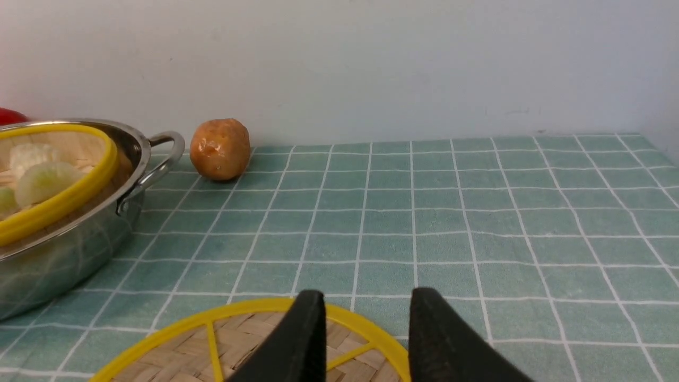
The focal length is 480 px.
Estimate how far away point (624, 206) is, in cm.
40.2
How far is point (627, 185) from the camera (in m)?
0.43
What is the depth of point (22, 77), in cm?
54.4
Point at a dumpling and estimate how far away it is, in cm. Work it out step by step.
Position in the image: (29, 154)
Opposite edges: (9, 165), (56, 148)
Size in pixels = sqrt((56 - 9)**2 + (165 - 148)**2) = 50 px
True size ~ 4.6 cm
Depth = focal length * true size / size in pixels = 480 * 4.6 / 50 = 44.2 cm
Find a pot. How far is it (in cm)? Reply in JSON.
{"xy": [45, 266], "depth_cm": 33.1}
